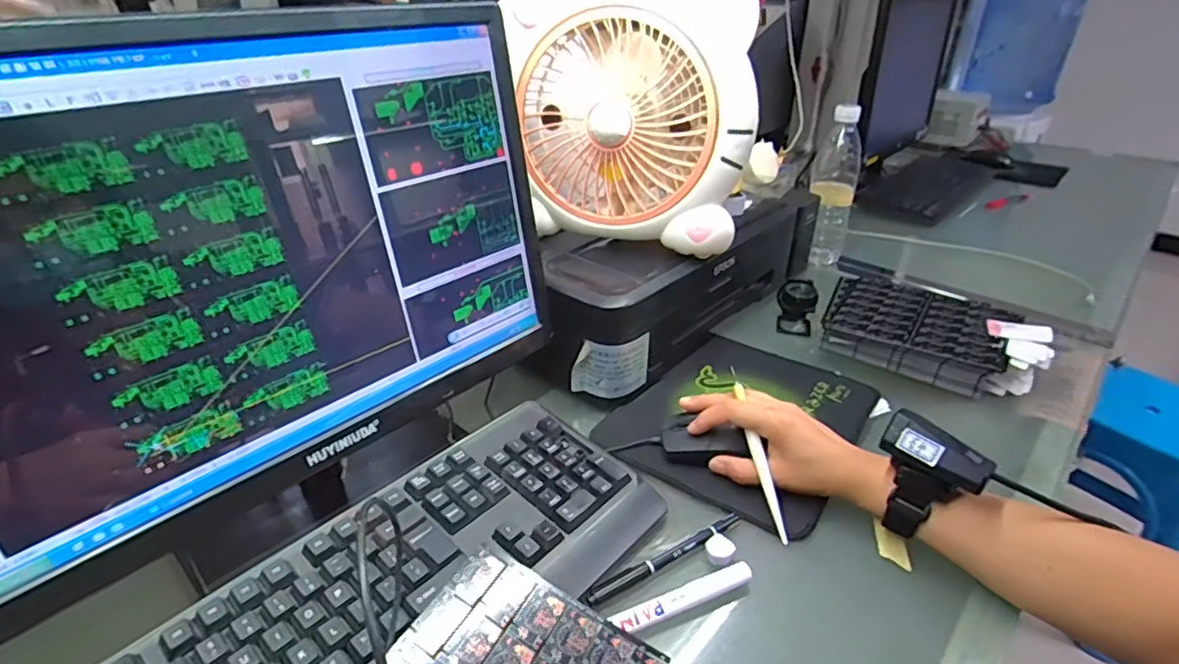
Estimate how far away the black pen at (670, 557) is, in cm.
44.5
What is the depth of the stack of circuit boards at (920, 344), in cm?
72.5
